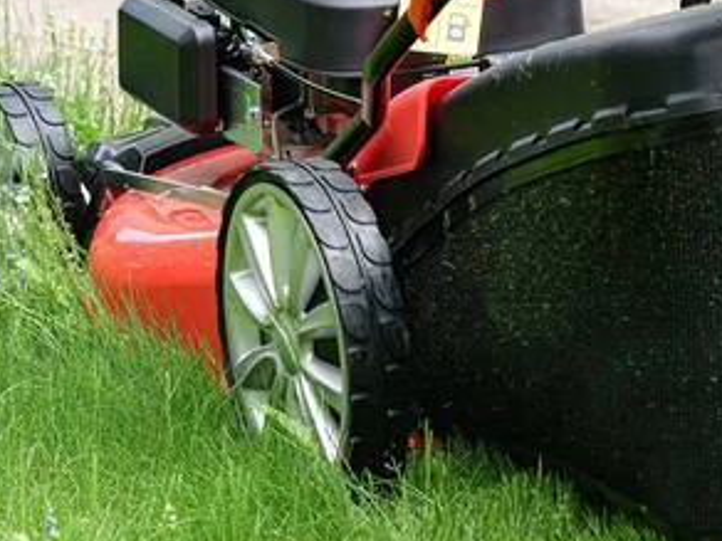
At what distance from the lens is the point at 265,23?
4.93 metres

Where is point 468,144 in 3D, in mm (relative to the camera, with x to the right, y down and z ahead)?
(129, -151, 4242)

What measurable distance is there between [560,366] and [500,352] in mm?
146

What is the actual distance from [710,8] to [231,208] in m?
1.06

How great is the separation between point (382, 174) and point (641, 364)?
0.63m

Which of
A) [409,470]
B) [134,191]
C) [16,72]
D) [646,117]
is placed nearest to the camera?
[646,117]

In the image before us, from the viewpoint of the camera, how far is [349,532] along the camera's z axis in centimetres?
429

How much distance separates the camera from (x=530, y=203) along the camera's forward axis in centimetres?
409

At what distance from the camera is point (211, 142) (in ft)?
18.3

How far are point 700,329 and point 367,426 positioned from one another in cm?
54

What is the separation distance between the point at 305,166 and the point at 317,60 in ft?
1.06

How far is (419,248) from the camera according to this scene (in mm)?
4412

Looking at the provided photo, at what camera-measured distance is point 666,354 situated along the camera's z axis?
3.96 m

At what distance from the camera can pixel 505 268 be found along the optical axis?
13.8ft

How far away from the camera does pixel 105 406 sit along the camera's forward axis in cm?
486

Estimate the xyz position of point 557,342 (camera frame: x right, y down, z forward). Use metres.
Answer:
(0.23, 0.08, 4.15)

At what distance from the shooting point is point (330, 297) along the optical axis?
429 cm

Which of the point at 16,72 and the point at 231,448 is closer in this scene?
the point at 231,448

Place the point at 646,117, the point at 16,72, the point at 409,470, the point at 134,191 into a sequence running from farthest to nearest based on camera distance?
the point at 16,72 > the point at 134,191 > the point at 409,470 > the point at 646,117

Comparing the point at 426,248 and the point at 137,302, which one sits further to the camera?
the point at 137,302

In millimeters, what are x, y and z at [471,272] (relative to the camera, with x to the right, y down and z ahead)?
(134, 3, 4304)

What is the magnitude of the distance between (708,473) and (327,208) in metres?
0.62
